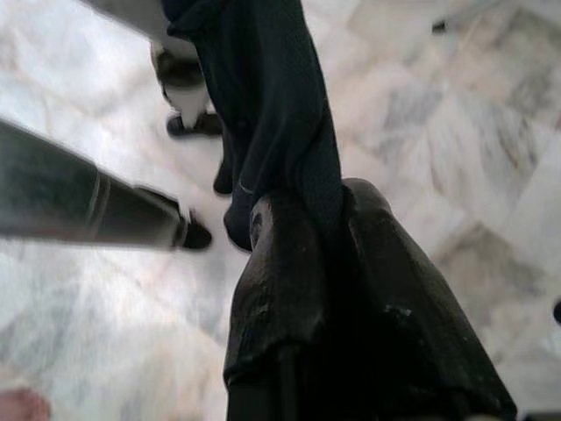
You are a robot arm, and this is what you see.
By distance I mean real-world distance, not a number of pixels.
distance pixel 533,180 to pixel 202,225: 86.7 cm
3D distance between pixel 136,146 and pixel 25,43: 38.2 cm
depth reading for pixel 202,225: 82.5 cm
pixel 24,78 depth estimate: 86.0 cm
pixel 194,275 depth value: 81.6 cm
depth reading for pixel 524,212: 92.0 cm
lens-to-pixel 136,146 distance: 85.3 cm
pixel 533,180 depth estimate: 93.2 cm
